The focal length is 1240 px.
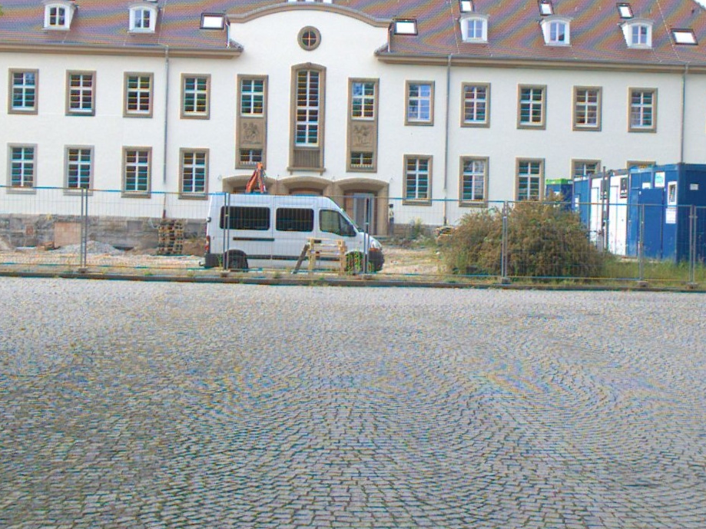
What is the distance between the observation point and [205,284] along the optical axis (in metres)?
26.2

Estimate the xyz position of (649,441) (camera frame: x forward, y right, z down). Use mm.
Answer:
(8803, 2095, 1193)

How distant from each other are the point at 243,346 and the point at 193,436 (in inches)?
224

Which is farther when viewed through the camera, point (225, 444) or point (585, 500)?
point (225, 444)

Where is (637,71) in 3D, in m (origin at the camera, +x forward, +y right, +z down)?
(65.37, 15.06, -9.73)

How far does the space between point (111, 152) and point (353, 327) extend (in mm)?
49461

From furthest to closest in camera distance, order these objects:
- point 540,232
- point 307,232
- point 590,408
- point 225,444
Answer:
1. point 307,232
2. point 540,232
3. point 590,408
4. point 225,444

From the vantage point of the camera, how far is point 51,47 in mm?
63842

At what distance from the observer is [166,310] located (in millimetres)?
19472

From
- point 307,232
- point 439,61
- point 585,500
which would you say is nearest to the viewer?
point 585,500

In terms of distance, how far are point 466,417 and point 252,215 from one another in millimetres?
27362

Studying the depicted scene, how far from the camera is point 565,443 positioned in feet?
28.3

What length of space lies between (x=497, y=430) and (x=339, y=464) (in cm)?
183

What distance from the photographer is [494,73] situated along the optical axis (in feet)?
214

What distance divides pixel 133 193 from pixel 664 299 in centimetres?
4349

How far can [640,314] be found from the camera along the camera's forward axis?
21027 mm

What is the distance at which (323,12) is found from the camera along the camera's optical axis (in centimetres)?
6460

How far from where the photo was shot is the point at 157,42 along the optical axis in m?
63.8

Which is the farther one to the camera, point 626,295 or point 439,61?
point 439,61

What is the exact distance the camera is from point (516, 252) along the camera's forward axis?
32.1 metres

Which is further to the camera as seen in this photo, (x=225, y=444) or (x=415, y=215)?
(x=415, y=215)

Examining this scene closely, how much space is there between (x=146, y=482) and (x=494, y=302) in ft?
51.2

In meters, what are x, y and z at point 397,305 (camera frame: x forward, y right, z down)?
(21.65, 0.77, 0.68)
